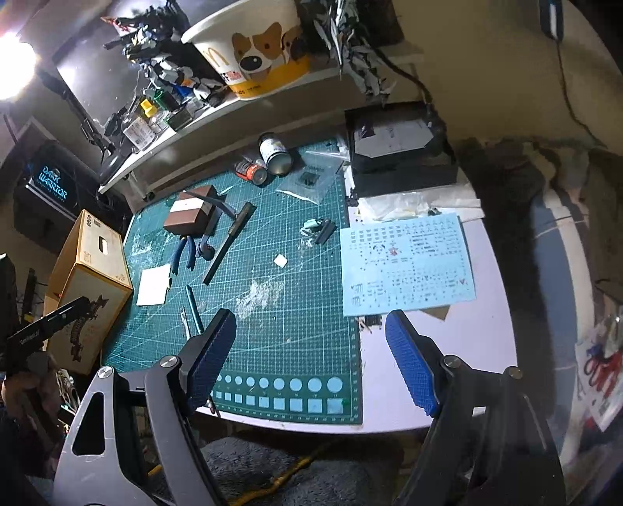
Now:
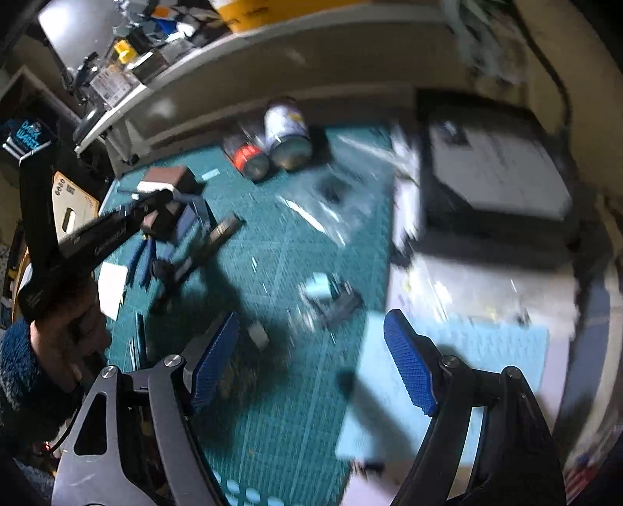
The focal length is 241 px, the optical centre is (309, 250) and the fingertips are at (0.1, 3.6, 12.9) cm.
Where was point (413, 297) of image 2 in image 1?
[363, 217]
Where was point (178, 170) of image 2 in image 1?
[205, 187]
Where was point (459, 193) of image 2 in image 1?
[365, 155]
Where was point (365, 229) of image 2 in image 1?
[330, 193]
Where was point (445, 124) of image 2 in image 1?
[362, 127]
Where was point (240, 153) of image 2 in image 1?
[249, 169]
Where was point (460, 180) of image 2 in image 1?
[367, 150]
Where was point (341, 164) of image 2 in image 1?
[310, 165]
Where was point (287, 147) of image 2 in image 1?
[277, 160]
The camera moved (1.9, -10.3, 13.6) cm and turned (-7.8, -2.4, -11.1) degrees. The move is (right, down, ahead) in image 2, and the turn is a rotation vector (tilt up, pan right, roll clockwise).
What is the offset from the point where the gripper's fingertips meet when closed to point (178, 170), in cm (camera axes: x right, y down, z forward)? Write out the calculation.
Same point in image 1: (205, 187)
Lens distortion: too large to triangulate
Estimated depth ≈ 25.3 cm
Right of the camera ≈ -16.1 cm
Down from the camera ≈ -9.9 cm
Offset = (right, down, depth) − fingertips = (-16.1, -9.9, 25.3) − (0.1, 3.6, 12.9) = (-16.2, -13.5, 12.4) cm
Would closing now pinch that exact spot? no
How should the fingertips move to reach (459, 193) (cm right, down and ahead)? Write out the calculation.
Same point in image 1: (365, 155)
Lens distortion: too large to triangulate
Estimated depth ≈ 11.8 cm
Right of the camera ≈ 8.7 cm
Down from the camera ≈ -3.4 cm
Offset = (right, down, depth) − fingertips = (8.7, -3.4, 11.8) − (0.1, 3.6, 12.9) = (8.6, -7.0, -1.1) cm
Would closing now pinch that exact spot? no
